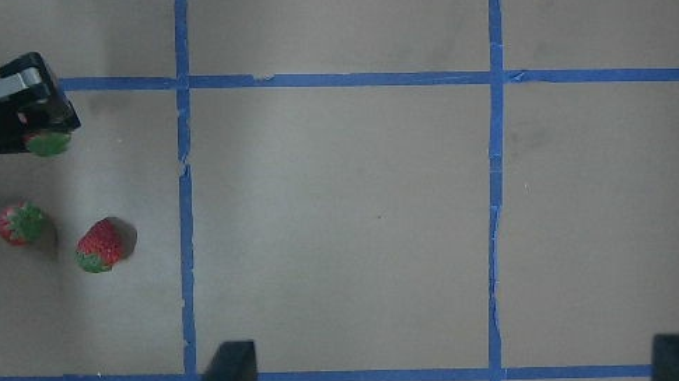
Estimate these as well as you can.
To reach the small red green-capped strawberry @ (98,250), the hand has to go left.
Only counting the approach direction, the small red green-capped strawberry @ (98,250) is forward of the fingertip plane by three hundred fifteen millimetres.
